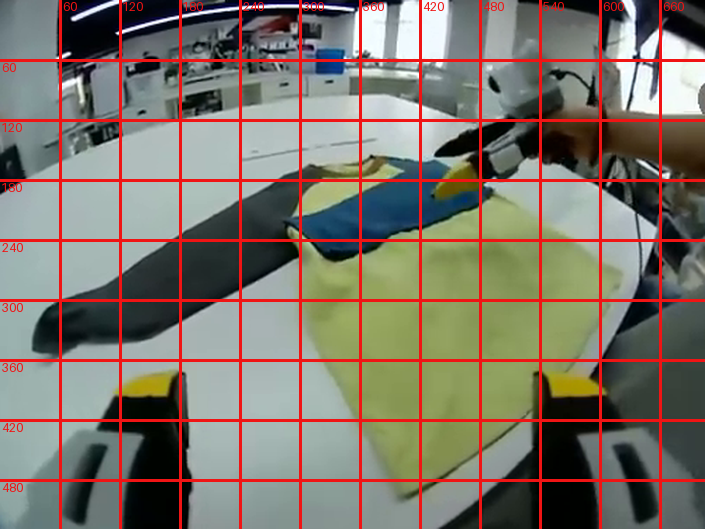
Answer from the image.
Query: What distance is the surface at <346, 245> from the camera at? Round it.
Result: Looks like 30cm.
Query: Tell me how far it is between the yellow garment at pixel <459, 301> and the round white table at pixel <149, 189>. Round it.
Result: Somewhere around 50cm.
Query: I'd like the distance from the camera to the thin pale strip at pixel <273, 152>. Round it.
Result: About 53cm from the camera.
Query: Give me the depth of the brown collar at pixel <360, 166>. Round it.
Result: About 47cm from the camera.
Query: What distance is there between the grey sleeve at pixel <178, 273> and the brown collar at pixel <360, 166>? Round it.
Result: Estimated: 33cm.
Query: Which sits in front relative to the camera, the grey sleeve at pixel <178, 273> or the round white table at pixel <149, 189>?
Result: The grey sleeve is closer.
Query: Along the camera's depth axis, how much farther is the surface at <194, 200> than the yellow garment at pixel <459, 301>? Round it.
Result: The surface at <194, 200> is 13cm farther back.
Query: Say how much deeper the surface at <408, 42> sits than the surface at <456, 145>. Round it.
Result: Looks like 456cm.
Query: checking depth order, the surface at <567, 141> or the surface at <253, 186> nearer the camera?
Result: I'd say the surface at <567, 141>.
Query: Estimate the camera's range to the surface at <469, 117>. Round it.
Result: 356cm or so.
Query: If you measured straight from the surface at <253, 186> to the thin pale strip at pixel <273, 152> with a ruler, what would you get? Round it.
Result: My estimate is 15cm.
